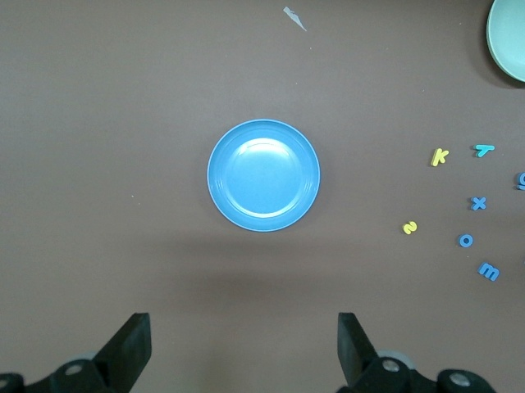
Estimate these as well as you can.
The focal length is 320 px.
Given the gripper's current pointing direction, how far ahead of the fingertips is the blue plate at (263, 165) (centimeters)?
41.7
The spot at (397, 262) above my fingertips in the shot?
yes
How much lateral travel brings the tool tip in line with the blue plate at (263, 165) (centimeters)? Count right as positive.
0.7
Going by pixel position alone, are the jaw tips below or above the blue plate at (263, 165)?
below
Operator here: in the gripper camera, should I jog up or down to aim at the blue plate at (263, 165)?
up
